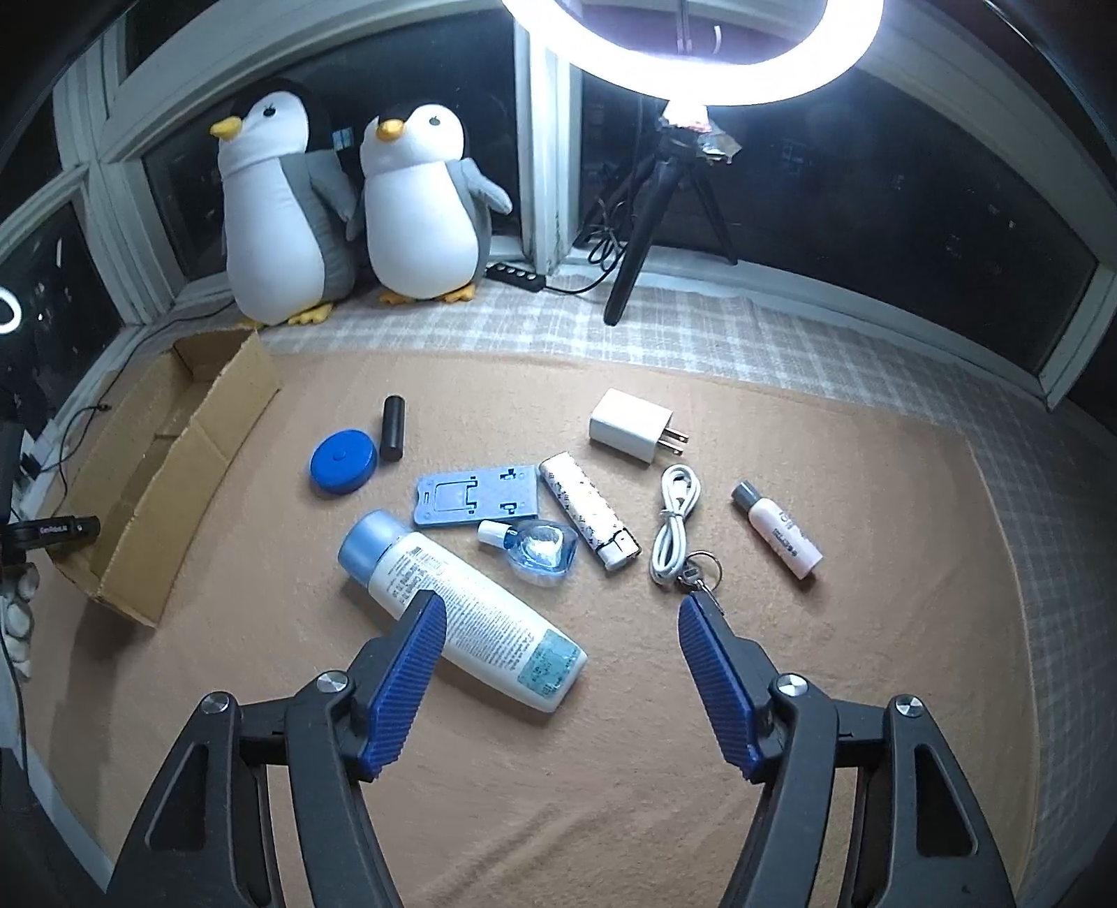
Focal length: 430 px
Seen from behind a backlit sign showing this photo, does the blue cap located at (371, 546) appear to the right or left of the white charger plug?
right
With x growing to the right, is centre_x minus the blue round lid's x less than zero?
no
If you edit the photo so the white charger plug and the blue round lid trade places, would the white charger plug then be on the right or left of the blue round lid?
left
